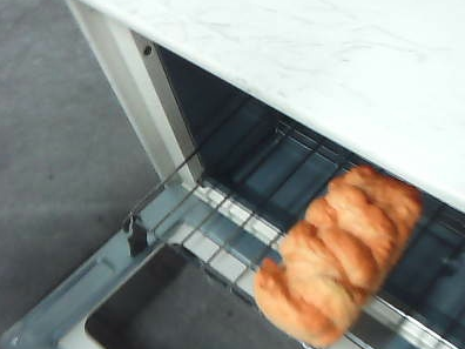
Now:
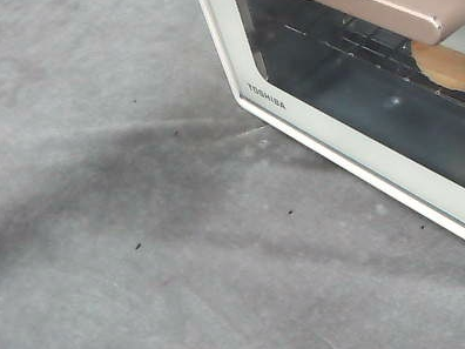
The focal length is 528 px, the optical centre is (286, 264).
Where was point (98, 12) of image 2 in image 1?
[2, 61]
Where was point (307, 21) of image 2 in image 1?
[240, 115]
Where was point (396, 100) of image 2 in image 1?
hidden
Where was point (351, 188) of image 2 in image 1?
hidden
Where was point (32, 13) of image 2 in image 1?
out of view
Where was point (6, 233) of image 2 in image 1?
out of view
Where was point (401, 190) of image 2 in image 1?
hidden
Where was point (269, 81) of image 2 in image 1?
[202, 179]
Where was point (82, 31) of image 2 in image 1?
out of view
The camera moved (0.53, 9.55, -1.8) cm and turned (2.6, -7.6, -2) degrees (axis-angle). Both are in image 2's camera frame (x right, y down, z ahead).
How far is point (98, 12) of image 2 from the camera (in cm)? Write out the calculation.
Match in image 1: (2, 61)
Lens distortion: small
Without the rotation = (2, 61) rotated by (-2.6, 7.6, 2) degrees = (97, 91)
Parallax in y = 91 - 12 = 79 px
Pixels from centre = 91 - 264 = -173 px
Depth = (focal length * move down - pixels from centre * move ahead) / parallax = (528 * 9.55 - (-173) * (-1.8)) / 79 = (5042.4 - 311.4) / 79 = 4731 / 79 = 59.9 cm
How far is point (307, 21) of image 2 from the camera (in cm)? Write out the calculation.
Match in image 1: (240, 115)
Lens distortion: small
Without the rotation = (240, 115) rotated by (-2.6, 7.6, 2) degrees = (315, 141)
Parallax in y = 141 - 21 = 120 px
Pixels from centre = 141 - 264 = -123 px
Depth = (focal length * move down - pixels from centre * move ahead) / parallax = (528 * 9.55 - (-123) * (-1.8)) / 120 = (5042.4 - 221.4) / 120 = 4821 / 120 = 40.2 cm
